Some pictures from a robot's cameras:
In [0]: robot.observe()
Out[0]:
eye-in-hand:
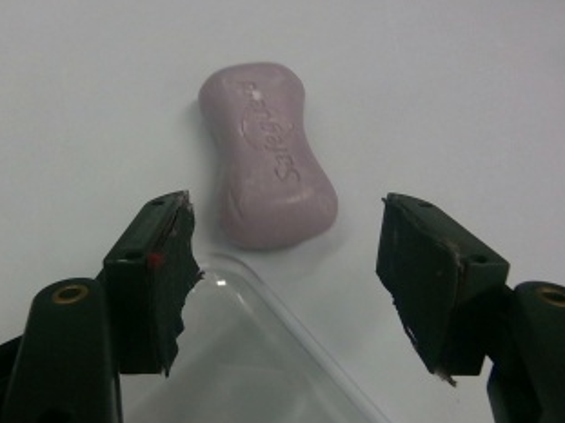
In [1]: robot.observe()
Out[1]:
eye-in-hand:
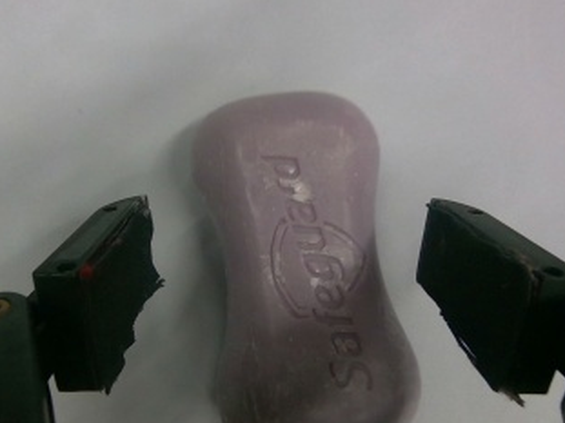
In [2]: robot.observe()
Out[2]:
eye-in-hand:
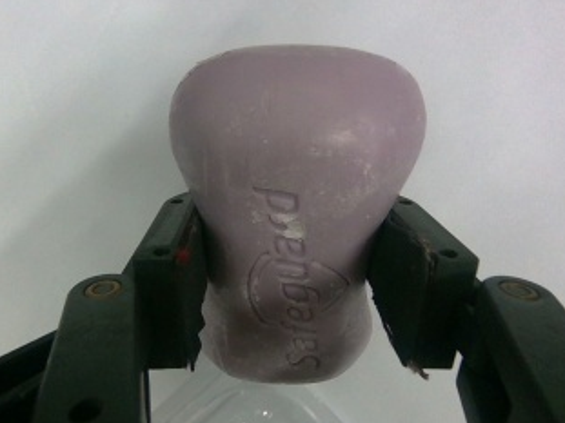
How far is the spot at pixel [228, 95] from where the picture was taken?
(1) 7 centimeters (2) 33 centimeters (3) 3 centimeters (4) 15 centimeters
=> 1
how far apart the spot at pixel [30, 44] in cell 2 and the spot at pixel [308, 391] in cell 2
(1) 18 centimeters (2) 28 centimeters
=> 1
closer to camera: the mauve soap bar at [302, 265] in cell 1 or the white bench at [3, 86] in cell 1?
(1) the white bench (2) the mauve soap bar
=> 2
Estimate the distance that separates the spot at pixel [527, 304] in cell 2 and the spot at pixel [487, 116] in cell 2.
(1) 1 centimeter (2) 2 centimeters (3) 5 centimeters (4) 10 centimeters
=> 4
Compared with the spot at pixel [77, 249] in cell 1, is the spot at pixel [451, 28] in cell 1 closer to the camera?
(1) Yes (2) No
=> 2
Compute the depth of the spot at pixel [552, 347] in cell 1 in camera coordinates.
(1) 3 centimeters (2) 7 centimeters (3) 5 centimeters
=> 2
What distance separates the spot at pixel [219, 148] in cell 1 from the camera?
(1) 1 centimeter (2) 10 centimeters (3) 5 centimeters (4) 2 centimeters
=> 2
